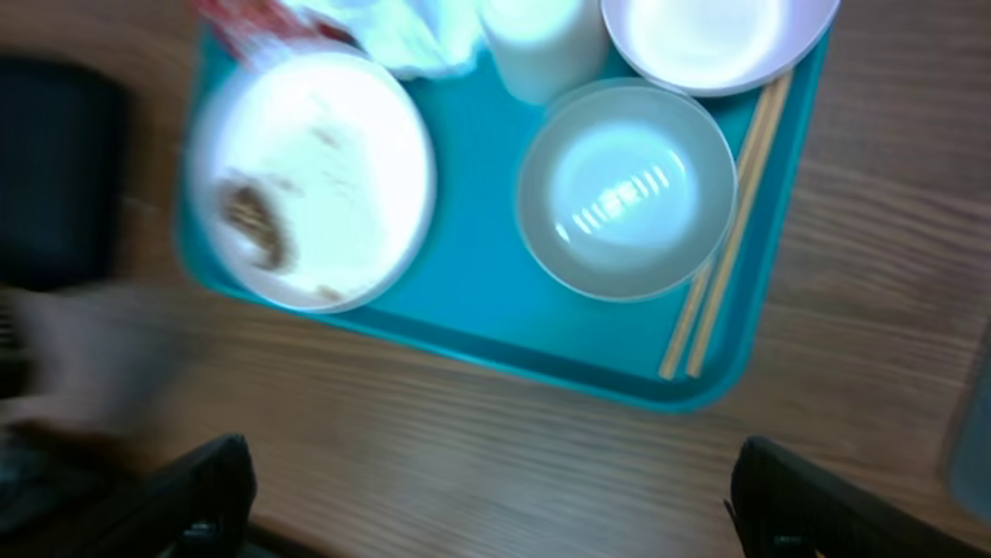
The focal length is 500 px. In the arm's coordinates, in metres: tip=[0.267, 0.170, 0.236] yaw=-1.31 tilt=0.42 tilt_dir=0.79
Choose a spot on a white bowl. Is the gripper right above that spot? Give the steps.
White bowl: pixel (709, 47)
Spot straight below the gripper: (574, 308)
Error right in the image ≈ 0.077 m
Error up in the image ≈ 0.158 m
Image right, in the arm's axes = (cos(yaw), sin(yaw)) = (cos(-1.31), sin(-1.31)) = (0.258, -0.966)
Image up, in the arm's axes = (-sin(yaw), cos(yaw)) = (0.966, 0.258)
Move = error right × image right + error up × image up = 0.077 × (0.258, -0.966) + 0.158 × (0.966, 0.258) = (0.172, -0.034) m
Target = tip + move = (0.267, 0.170) + (0.172, -0.034) = (0.439, 0.136) m
Distance to move = √(0.172² + (-0.034)²) = 0.175 m
Lined up (within 0.02 m)? 0.175 ≥ 0.02, so no
